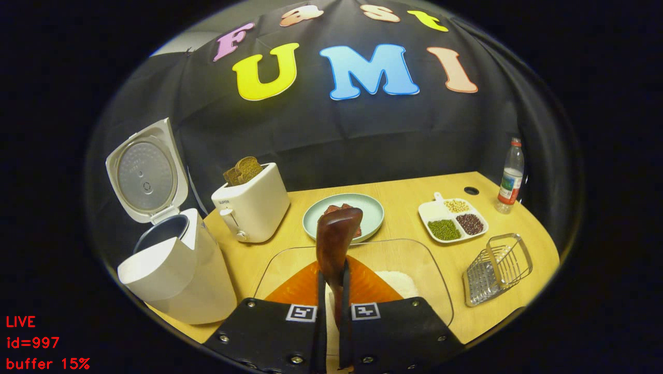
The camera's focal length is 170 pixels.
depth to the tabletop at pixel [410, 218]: 37.1 centimeters
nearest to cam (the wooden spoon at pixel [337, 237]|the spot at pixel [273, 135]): the wooden spoon at pixel [337, 237]
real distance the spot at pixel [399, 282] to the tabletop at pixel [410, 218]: 19.7 centimeters
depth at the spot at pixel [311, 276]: 10.6 centimeters
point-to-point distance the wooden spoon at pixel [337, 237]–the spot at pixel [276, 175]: 39.6 centimeters
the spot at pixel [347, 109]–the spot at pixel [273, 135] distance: 30.8 centimeters
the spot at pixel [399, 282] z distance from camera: 21.5 centimeters
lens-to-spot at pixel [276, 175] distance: 44.6 centimeters
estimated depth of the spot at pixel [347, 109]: 53.4 centimeters
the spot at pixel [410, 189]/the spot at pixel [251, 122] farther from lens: the spot at pixel [251, 122]
